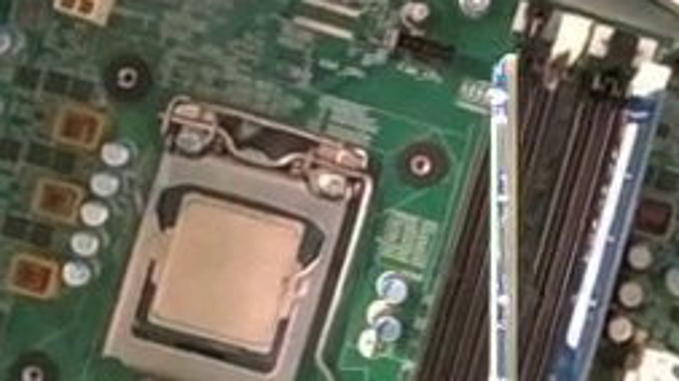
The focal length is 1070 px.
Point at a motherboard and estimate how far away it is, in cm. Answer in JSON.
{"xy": [68, 336], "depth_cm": 25.7}
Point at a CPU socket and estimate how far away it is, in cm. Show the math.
Pixel: (253, 213)
Edge pixels: (134, 239), (339, 293)
Span in the image = sqrt((339 - 134)^2 + (293 - 239)^2) = 212 px
Actual span: about 5.1 cm
Depth = focal length * actual span / span in the image = 1070 * 5.1 / 212 = 25.7 cm
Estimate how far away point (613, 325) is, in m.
0.26
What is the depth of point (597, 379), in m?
0.26
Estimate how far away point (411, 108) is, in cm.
26.8
